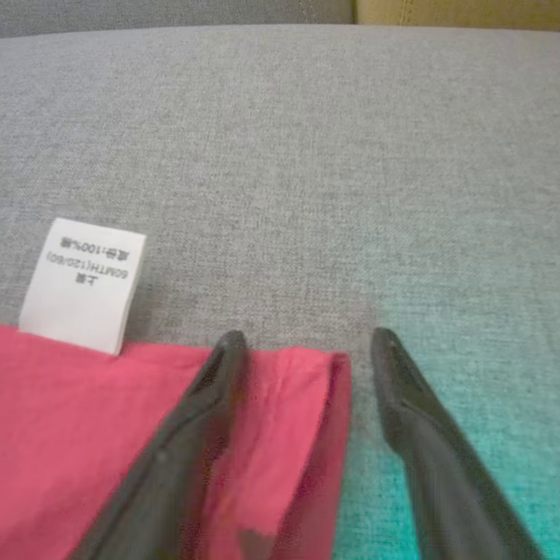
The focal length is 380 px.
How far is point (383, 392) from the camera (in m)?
0.087
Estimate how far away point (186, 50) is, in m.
0.176
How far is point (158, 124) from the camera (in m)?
0.144
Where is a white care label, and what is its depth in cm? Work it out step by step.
Position in the image: (82, 284)
Opposite edges: (67, 341), (96, 226)
Size in pixels = √((96 - 67)² + (341 - 226)²) = 119 px
Real size ≈ 3.1 cm
Depth = focal length · real size / size in pixels = 380 · 3.1 / 119 = 9.9 cm
